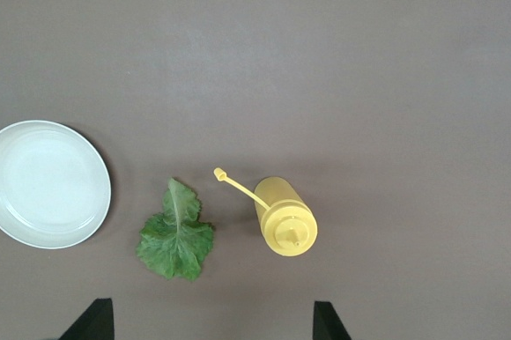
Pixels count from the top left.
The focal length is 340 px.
<question>State whether the yellow squeeze bottle appears to the left or right of the gripper in the photo. Format: JSON</question>
<answer>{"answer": "right"}</answer>
<question>If the gripper wants to steer clear of the leaf, which way should it move laterally? Format: JSON</question>
<answer>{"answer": "right"}</answer>
<question>Does a forward translation of 130mm carry the gripper's fingertips past the point level with the yellow squeeze bottle? Format: JSON</question>
<answer>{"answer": false}</answer>
